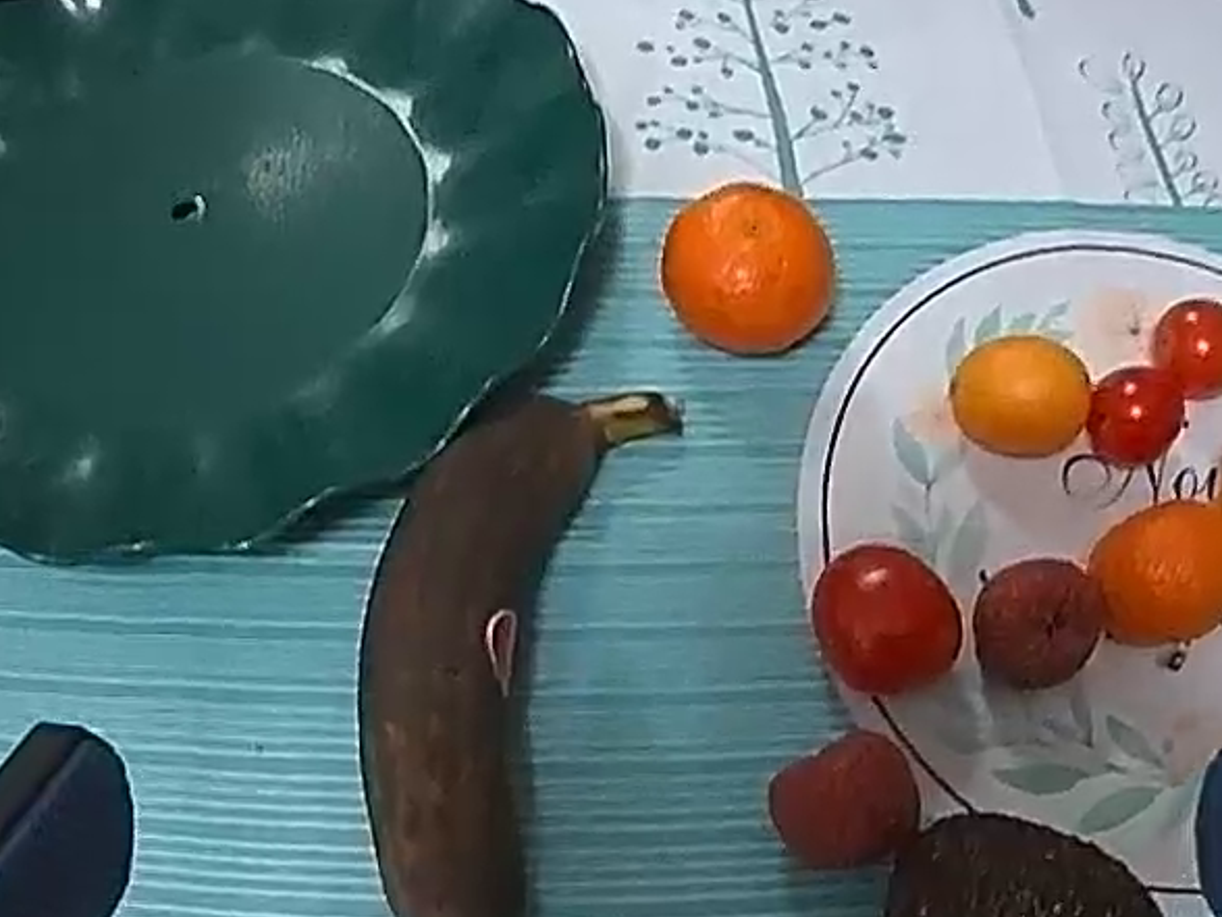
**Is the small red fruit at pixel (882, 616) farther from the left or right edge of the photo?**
left

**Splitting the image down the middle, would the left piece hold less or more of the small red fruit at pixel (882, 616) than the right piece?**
less

